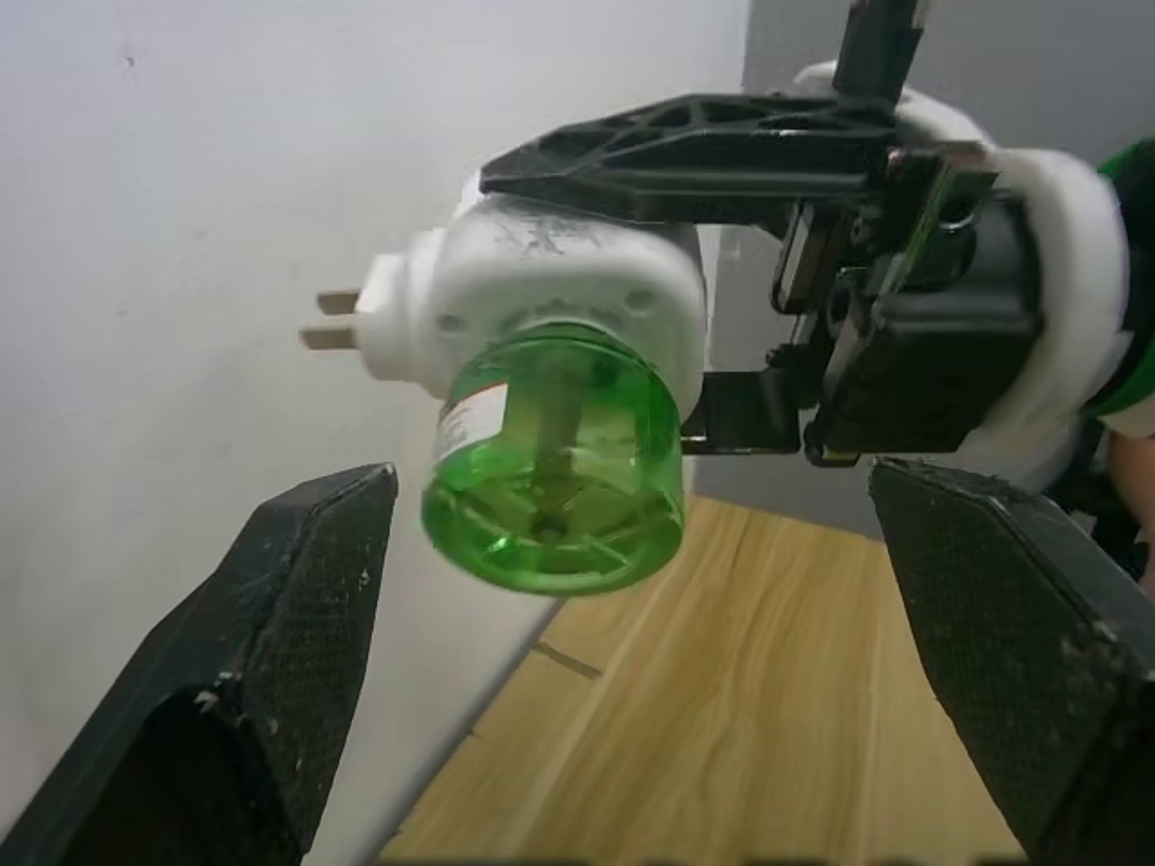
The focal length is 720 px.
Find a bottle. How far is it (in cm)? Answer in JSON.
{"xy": [554, 486], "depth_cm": 10.0}
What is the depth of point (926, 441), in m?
0.138
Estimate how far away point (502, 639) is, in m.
0.445
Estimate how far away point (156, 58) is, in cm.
17.7
